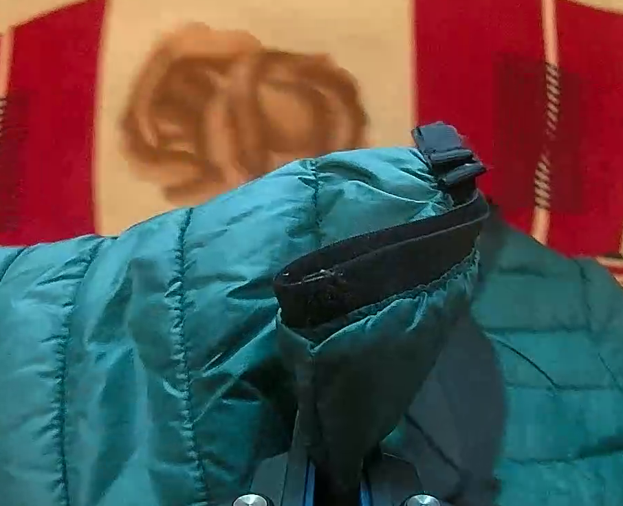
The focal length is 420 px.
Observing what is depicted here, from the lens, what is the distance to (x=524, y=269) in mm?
311

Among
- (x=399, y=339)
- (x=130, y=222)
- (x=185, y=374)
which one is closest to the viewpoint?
(x=399, y=339)

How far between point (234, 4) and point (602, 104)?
1.119 ft

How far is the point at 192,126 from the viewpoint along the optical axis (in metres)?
0.32

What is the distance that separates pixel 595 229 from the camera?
344 mm

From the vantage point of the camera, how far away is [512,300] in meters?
0.30

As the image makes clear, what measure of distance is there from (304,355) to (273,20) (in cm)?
31.2

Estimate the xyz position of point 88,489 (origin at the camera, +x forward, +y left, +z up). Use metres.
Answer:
(0.099, 0.068, -0.067)

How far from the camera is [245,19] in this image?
1.001 ft

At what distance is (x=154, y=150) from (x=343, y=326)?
29.9 cm

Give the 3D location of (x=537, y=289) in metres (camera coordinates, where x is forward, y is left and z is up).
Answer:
(0.303, -0.179, -0.024)

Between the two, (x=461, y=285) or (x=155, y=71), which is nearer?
(x=461, y=285)

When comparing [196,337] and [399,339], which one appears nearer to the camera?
[399,339]

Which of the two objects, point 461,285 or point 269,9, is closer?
point 461,285

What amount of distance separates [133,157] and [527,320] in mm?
337

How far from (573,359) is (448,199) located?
249mm

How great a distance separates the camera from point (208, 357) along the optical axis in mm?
110

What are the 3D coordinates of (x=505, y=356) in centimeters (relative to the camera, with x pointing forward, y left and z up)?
(26.6, -13.5, -6.8)

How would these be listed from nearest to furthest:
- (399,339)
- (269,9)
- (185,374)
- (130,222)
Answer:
(399,339) < (185,374) < (269,9) < (130,222)

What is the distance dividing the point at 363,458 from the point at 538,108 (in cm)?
35.1

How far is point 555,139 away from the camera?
1.083ft

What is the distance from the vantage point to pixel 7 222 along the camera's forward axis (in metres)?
0.33

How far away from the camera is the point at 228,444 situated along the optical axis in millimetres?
100
